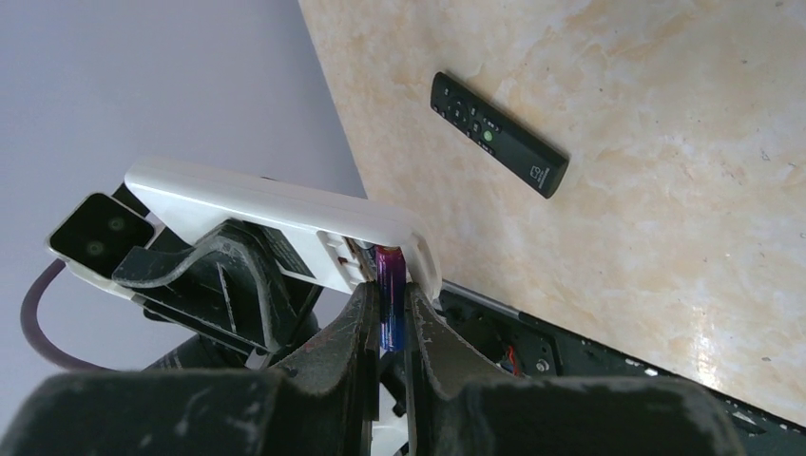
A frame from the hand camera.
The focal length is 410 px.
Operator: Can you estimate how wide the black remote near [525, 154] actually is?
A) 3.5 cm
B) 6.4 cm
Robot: A)
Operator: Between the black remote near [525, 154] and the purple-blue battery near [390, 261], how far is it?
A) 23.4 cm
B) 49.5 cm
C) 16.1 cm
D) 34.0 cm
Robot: A)
